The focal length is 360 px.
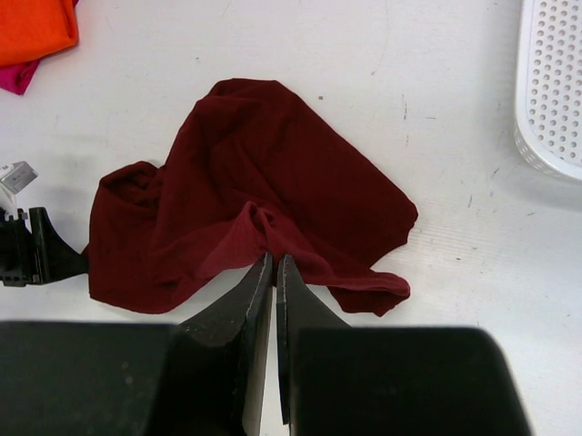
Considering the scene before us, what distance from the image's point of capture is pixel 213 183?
462 mm

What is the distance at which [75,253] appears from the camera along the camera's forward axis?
49.4 centimetres

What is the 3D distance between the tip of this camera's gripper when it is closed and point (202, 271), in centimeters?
29.7

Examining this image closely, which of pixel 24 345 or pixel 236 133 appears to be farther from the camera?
pixel 236 133

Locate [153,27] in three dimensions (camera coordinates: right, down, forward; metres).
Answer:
(-0.221, -0.314, 0.565)

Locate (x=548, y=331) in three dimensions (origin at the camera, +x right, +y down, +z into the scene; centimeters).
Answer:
(27.5, 11.5, 37.5)

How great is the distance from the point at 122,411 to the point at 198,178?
442mm

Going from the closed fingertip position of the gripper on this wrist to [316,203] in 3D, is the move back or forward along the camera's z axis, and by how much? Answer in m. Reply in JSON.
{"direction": "forward", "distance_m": 0.306}

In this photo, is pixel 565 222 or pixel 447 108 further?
pixel 447 108

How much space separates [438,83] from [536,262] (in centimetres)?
23.8

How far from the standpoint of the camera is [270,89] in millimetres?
483

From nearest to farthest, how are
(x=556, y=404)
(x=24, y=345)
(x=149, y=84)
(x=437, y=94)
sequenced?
(x=24, y=345)
(x=556, y=404)
(x=437, y=94)
(x=149, y=84)

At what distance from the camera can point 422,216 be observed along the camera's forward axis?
0.42 m

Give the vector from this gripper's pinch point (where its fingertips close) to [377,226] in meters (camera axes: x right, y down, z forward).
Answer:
(0.112, -0.013, 0.285)

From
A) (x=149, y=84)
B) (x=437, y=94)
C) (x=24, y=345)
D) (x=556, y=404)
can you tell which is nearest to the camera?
(x=24, y=345)

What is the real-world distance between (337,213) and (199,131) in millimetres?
206

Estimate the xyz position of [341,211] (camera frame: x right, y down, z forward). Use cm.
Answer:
(6.3, -1.5, 44.8)

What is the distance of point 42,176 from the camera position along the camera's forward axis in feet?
1.94

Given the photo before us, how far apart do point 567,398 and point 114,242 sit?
0.57 m

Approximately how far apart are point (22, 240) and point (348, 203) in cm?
40.3

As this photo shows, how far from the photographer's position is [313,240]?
1.445ft

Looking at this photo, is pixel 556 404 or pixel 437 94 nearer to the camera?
pixel 556 404

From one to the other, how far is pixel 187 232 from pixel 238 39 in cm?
29.6

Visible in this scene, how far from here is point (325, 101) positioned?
473 millimetres

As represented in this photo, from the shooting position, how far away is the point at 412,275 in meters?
0.42

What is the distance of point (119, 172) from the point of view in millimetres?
488

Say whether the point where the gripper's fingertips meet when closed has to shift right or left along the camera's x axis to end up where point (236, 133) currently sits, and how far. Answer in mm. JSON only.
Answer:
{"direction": "left", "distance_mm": 66}
